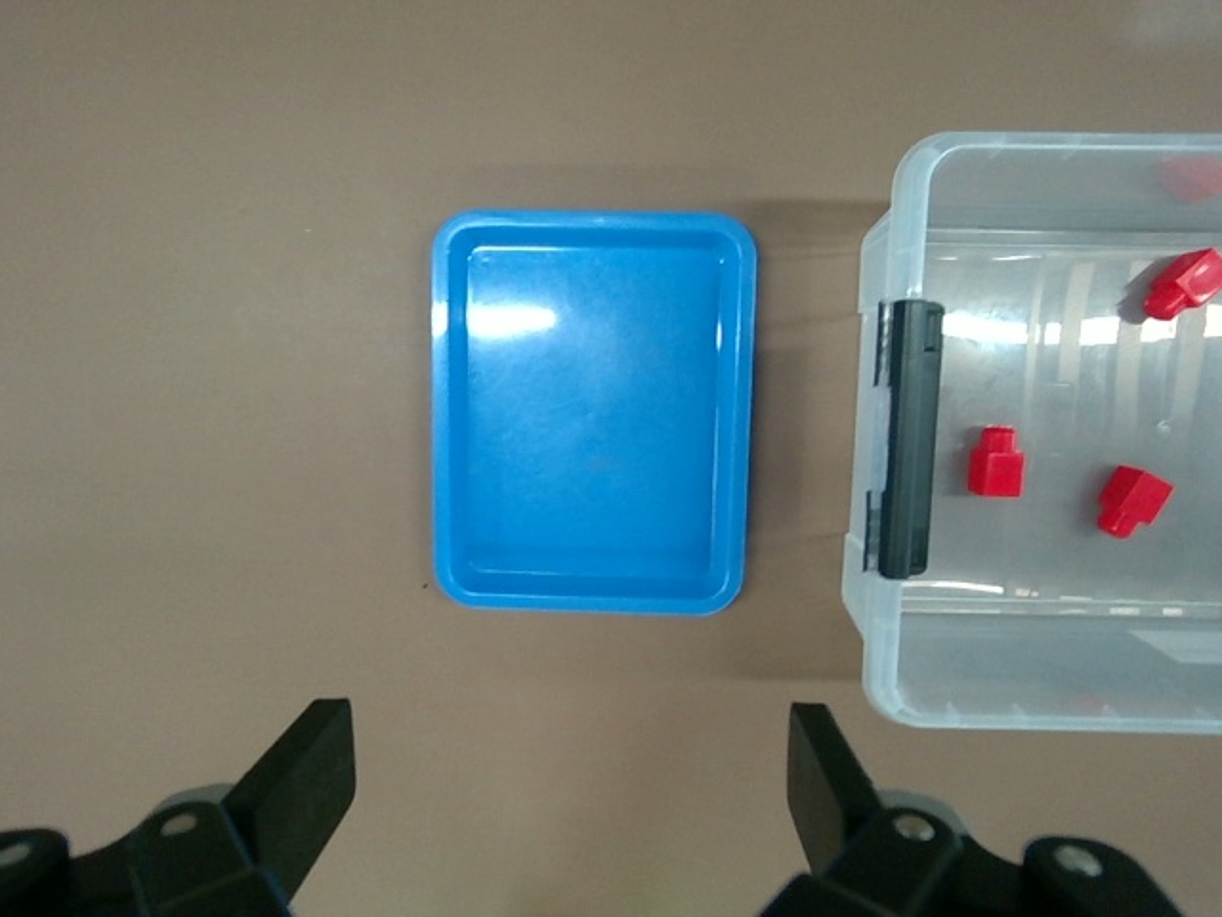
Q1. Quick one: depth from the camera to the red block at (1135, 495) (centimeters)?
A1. That's 61 centimeters.

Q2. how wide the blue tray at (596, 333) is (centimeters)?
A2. The blue tray at (596, 333): about 26 centimeters.

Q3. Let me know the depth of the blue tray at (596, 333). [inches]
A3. It's about 25 inches away.

